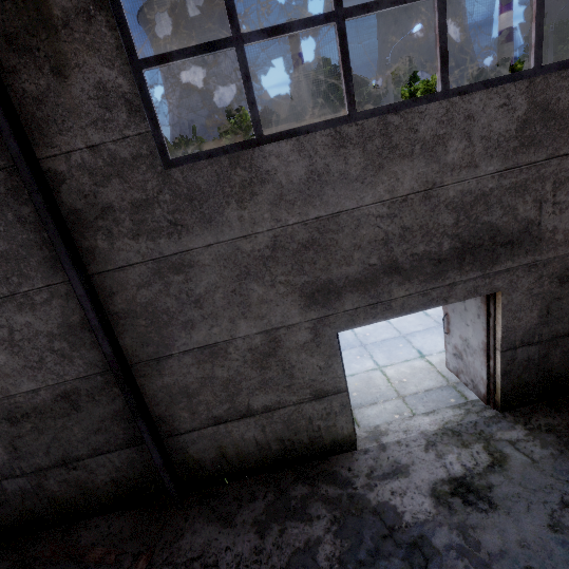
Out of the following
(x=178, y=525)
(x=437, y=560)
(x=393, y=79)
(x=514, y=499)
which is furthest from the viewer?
(x=393, y=79)

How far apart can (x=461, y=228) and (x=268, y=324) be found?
282 cm

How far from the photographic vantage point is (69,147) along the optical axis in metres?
3.55

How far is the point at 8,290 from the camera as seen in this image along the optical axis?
394 cm

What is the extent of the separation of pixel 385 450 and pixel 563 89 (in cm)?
534

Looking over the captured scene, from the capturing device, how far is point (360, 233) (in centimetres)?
436

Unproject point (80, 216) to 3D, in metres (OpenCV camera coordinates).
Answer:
(-2.37, -0.78, 3.79)

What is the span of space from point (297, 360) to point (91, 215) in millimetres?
3236

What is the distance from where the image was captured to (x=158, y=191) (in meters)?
3.83

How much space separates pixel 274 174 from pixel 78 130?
2.17 m

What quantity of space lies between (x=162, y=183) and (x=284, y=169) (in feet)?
4.67

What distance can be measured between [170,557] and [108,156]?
5.23 m

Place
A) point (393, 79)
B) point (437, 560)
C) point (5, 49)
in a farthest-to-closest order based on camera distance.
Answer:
point (393, 79) > point (437, 560) > point (5, 49)

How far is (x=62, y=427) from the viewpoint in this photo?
4.66 metres

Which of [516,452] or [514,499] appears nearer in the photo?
[514,499]

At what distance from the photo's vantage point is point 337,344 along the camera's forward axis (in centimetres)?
485

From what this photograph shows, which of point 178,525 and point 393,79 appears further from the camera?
point 393,79

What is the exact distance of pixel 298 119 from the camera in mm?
23869

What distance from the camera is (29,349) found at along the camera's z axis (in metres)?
4.22

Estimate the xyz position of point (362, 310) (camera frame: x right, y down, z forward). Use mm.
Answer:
(1065, 366, 4727)

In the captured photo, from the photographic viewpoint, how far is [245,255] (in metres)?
4.23

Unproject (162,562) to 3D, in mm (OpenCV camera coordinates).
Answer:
(-1669, 3768, 4475)

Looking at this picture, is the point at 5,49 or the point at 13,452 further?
the point at 13,452
